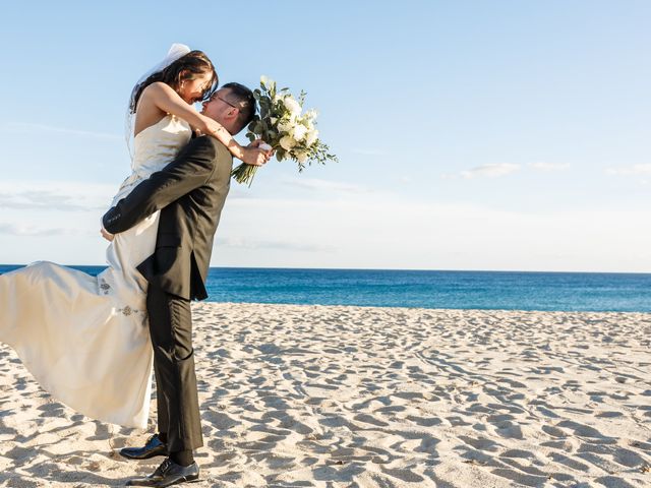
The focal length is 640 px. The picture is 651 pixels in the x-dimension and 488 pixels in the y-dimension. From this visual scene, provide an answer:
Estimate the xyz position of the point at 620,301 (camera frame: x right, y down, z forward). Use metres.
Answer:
(19.50, 3.79, 42.38)

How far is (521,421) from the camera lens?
4.37 meters

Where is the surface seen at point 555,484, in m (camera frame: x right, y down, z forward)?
(1.12, 1.17, 3.13)

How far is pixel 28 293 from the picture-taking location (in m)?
3.11

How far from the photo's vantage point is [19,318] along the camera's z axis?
3137 millimetres

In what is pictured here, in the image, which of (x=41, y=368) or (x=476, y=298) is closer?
(x=41, y=368)

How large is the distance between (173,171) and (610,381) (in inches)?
192

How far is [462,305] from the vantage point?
3641 centimetres

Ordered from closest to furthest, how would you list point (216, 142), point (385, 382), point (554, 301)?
point (216, 142), point (385, 382), point (554, 301)

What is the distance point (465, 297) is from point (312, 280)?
1072 inches

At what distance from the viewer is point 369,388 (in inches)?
218

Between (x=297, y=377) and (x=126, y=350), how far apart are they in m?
3.07

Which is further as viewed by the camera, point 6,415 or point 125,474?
point 6,415

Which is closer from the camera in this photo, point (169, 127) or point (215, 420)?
point (169, 127)

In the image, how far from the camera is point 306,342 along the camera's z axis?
8.60 metres

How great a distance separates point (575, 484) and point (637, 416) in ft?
5.91

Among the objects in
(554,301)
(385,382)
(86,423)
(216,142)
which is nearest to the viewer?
(216,142)

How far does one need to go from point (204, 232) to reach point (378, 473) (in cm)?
150

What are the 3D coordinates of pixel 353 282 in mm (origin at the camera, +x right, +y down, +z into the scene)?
(2935, 4003, 67375)

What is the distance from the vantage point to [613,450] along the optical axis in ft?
12.2

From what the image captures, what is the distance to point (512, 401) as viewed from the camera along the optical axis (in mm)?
5078

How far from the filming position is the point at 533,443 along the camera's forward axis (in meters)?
3.85

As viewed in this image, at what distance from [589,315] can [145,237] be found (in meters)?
13.0
